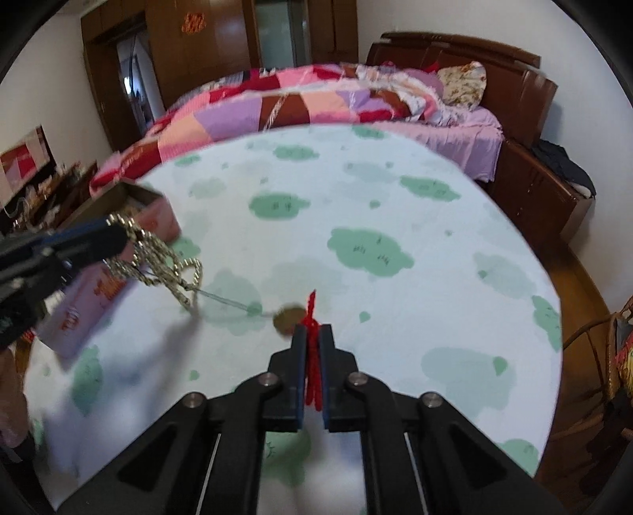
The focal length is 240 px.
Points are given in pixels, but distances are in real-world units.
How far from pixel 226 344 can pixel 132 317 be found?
9.8 cm

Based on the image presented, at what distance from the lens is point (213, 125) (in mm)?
681

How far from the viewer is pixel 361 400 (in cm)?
7.1

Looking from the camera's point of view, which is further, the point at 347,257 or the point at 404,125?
the point at 404,125

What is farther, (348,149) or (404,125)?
(404,125)

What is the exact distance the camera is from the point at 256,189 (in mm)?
263

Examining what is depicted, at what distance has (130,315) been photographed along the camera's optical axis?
0.543 ft

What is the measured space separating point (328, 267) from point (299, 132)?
0.29m

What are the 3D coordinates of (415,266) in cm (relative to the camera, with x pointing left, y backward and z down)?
(-8.1, -17.3, -0.3)

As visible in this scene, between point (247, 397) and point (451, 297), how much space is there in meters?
0.15

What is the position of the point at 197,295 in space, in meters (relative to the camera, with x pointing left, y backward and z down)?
(0.088, -0.177, 0.020)

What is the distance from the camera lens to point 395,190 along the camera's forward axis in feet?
0.77

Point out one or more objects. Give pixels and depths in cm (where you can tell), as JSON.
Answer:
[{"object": "red knotted tassel", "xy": [312, 357]}, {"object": "brass coin charm", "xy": [287, 318], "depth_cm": 15.9}]

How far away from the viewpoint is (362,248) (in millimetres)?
191

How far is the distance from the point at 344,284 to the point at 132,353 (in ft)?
0.57

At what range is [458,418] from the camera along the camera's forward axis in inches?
2.07

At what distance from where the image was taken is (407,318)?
0.15 metres

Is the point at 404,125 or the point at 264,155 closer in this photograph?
the point at 264,155
